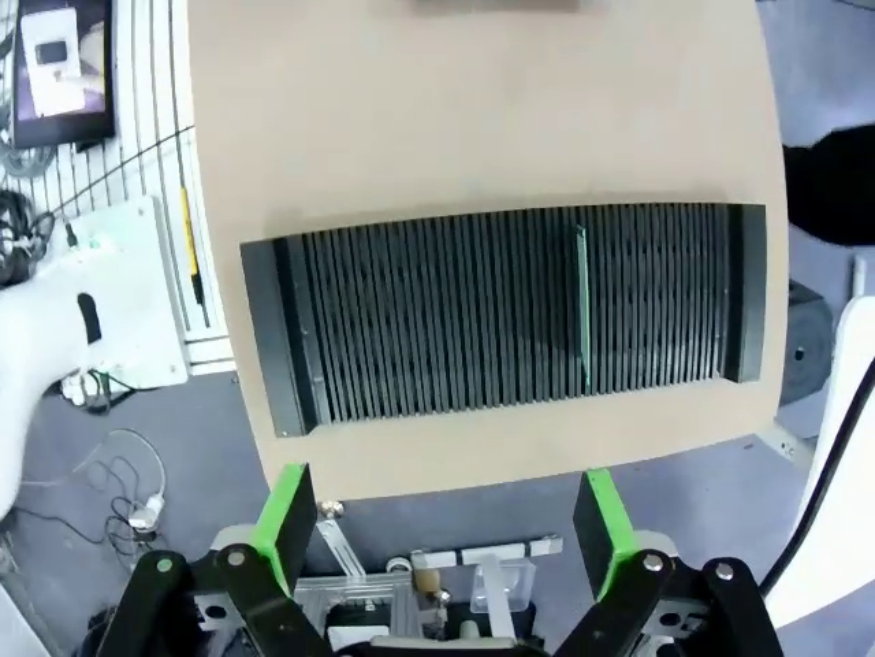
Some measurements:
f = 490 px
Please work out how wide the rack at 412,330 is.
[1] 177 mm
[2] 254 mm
[1] 177 mm
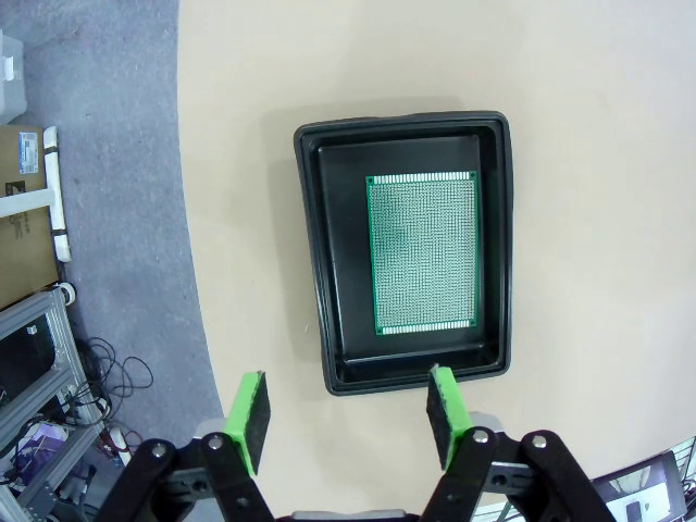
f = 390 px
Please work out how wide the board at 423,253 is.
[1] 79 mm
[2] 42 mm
[1] 79 mm
